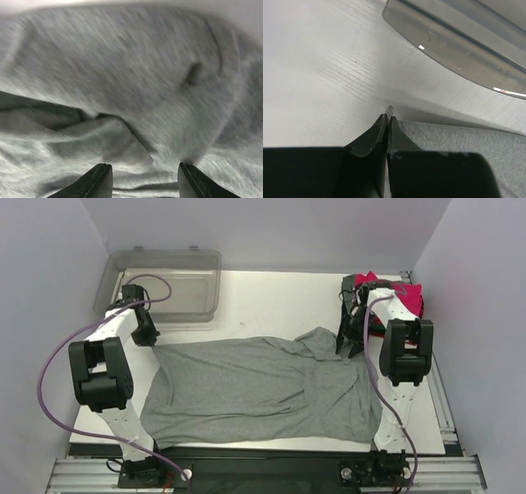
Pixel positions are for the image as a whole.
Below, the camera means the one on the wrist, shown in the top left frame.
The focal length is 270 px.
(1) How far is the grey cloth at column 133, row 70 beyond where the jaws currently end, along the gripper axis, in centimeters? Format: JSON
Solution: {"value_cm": 0.8}
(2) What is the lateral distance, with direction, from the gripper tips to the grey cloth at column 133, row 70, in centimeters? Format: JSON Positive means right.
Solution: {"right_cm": -0.2}
